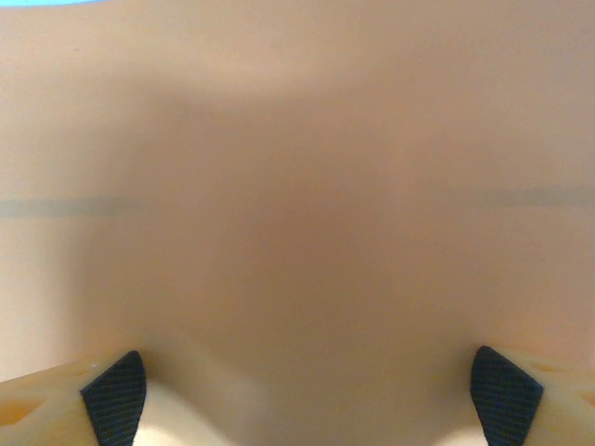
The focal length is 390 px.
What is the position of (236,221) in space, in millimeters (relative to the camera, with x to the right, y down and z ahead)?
(-14, 0, 87)

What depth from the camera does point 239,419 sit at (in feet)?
0.312

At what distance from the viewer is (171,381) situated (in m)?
0.094

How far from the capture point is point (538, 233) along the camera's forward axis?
0.086 meters

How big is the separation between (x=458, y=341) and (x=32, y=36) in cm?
11.7

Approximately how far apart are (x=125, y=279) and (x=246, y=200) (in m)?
0.035

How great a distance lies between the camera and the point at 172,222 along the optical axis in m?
0.088

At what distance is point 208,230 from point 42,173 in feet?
0.132

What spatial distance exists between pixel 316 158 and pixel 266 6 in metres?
0.033

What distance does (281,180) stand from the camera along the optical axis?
0.086m

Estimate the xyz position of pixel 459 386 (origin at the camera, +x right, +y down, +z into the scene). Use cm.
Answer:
(3.9, 4.0, 9.2)

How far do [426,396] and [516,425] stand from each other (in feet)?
0.072

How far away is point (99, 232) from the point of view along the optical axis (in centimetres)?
8.9

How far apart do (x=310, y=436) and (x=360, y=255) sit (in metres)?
0.048

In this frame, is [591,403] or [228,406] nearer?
[591,403]

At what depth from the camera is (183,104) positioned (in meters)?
0.084

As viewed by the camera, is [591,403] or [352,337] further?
[352,337]

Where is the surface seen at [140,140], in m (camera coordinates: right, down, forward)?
(-0.035, -0.018, 0.085)

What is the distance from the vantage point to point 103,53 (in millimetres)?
83

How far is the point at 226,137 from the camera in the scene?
85 mm
